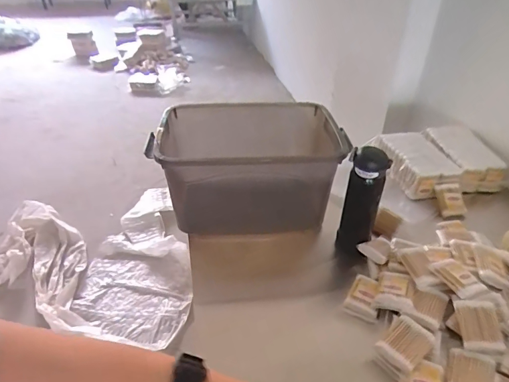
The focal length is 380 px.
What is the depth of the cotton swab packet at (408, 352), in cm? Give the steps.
Opposite edges: (421, 325), (385, 371)
Physical size ≈ 8.8 cm
Size in the image = sqrt((421 - 385)^2 + (371 - 325)^2) = 58 px
Depth = focal length * physical size / size in the image = 380 * 8.8 / 58 = 57.7 cm
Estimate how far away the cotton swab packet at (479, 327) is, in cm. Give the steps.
Opposite edges: (472, 300), (486, 354)
Physical size ≈ 8.6 cm
Size in the image = sqrt((486 - 472)^2 + (354 - 300)^2) = 56 px
Depth = focal length * physical size / size in the image = 380 * 8.6 / 56 = 58.4 cm
